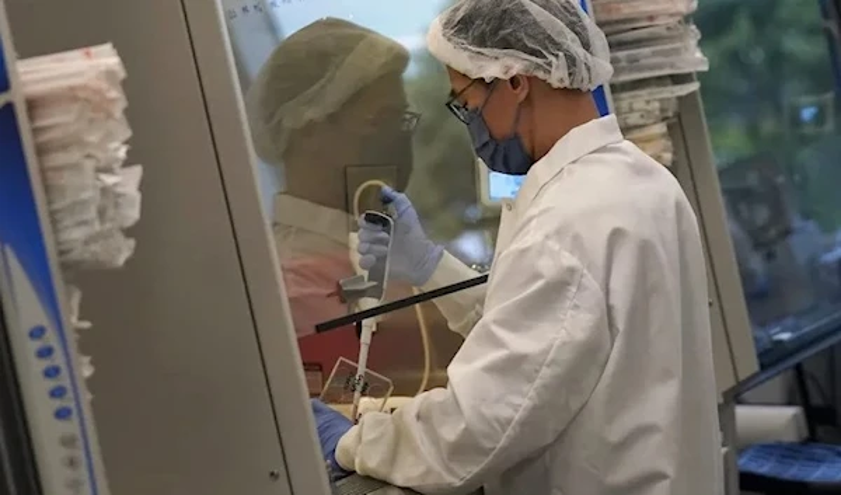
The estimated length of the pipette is 0.27 m.
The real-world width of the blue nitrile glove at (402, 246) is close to 0.10 m.
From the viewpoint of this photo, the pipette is 2.25 m away.
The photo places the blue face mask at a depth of 2.16 m.
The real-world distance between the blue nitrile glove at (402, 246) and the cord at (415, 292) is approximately 0.07 m.
